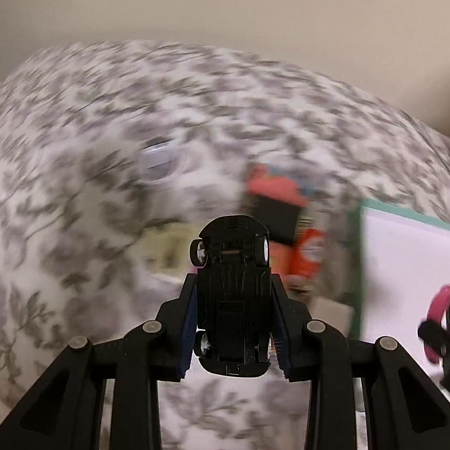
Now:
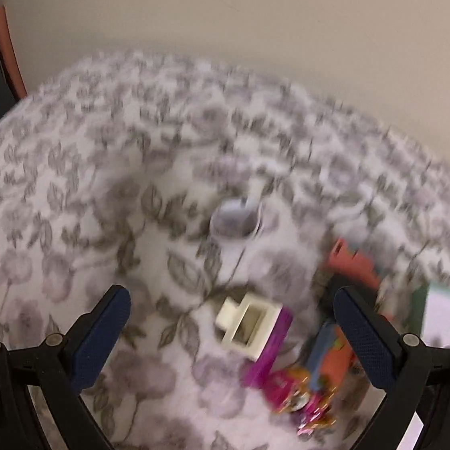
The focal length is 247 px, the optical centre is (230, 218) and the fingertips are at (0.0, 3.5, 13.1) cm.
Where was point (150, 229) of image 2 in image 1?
[89, 186]
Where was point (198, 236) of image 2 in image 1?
[129, 184]
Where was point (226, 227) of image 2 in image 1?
[151, 173]
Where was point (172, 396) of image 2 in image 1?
[119, 334]
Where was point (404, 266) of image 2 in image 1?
[337, 189]
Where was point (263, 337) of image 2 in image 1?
[187, 259]
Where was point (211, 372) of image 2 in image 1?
[150, 303]
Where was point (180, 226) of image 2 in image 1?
[112, 179]
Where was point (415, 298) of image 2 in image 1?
[354, 218]
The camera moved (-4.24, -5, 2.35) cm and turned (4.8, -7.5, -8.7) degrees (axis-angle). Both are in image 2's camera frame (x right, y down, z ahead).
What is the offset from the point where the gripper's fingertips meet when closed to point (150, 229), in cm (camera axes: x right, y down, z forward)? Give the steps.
Same point in image 1: (89, 186)
Lens distortion: too large to triangulate
Estimated depth ≈ 26.0 cm
Right of the camera ≈ -8.7 cm
Down from the camera ≈ 1.1 cm
From the fingertips = (right, down, depth) − fingertips = (-8.7, 1.1, 26.0) − (0.0, 3.5, 13.1) = (-8.7, -2.4, 12.9) cm
Between the fingers? no
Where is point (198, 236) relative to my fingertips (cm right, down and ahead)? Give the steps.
Same point in image 1: (129, 184)
Lens distortion: too large to triangulate
Estimated depth ≈ 26.0 cm
Right of the camera = (x − centre x) × depth ÷ focal length = (198 − 230) × 26.0 ÷ 247 = -3.4 cm
Down from the camera = (y − centre y) × depth ÷ focal length = (236 − 218) × 26.0 ÷ 247 = 1.9 cm
From the fingertips = (right, down, depth) − fingertips = (-3.4, 1.9, 26.0) − (0.0, 3.5, 13.1) = (-3.4, -1.6, 12.9) cm
Between the fingers? no
